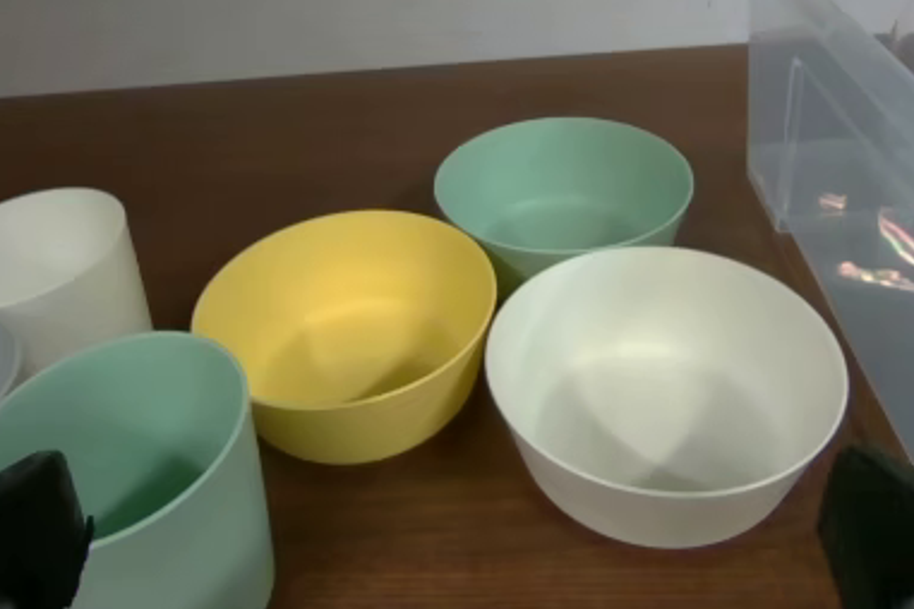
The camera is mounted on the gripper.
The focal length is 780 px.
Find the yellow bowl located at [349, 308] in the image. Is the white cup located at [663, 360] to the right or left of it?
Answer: right
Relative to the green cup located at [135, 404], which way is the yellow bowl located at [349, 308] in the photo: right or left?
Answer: right
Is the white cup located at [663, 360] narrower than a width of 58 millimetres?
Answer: no
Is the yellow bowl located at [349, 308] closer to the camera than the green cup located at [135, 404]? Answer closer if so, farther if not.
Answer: farther
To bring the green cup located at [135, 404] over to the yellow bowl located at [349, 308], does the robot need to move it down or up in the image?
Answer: up
